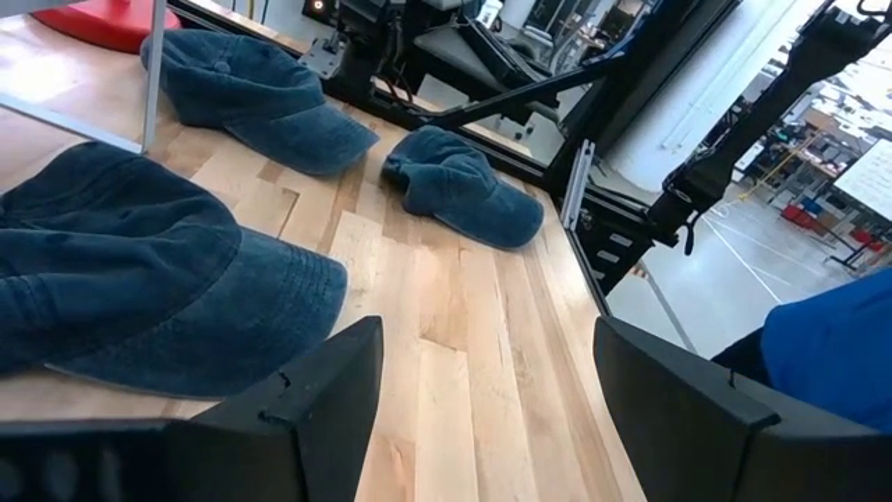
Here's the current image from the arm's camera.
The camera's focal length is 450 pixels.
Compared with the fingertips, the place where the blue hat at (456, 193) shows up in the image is higher.
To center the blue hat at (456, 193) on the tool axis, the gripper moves 0.4 centimetres to the left and 5.5 centimetres down.
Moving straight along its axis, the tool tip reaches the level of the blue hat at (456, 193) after 41.7 centimetres.
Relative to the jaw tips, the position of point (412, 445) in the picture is lower.
